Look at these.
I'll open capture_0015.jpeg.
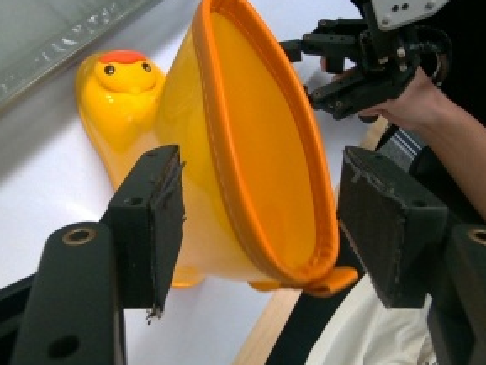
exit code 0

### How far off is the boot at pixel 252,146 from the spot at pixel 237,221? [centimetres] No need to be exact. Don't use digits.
Six centimetres.

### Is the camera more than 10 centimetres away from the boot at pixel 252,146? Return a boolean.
True

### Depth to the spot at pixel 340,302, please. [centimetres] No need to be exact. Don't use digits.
Forty centimetres.

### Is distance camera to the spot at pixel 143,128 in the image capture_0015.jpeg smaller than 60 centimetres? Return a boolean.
True

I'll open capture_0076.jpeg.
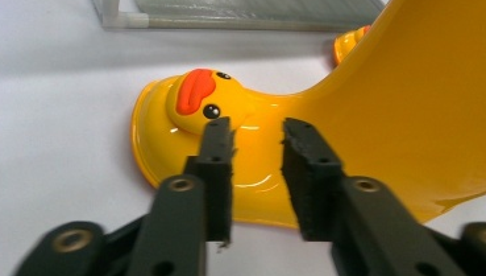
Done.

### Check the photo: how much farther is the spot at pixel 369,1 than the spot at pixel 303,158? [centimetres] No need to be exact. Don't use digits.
Forty-two centimetres.

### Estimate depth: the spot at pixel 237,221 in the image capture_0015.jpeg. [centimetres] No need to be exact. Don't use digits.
Fourteen centimetres.

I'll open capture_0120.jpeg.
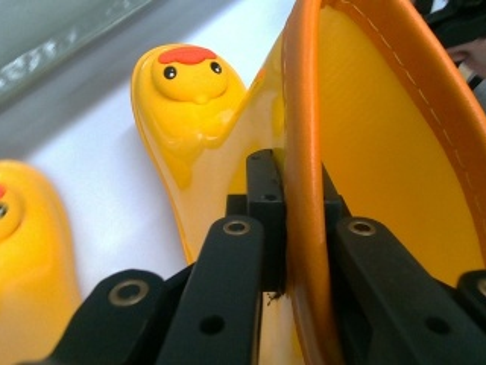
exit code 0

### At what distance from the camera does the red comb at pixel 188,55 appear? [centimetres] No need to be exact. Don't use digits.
Twenty-two centimetres.

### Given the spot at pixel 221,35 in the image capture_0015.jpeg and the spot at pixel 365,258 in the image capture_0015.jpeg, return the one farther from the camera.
The spot at pixel 221,35 in the image capture_0015.jpeg.

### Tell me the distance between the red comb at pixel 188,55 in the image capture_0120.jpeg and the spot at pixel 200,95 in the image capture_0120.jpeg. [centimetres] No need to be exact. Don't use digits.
Three centimetres.

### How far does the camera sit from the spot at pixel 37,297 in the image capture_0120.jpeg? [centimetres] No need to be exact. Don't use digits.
Twenty-one centimetres.

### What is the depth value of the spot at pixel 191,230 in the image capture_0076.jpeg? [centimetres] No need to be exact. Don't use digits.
Six centimetres.

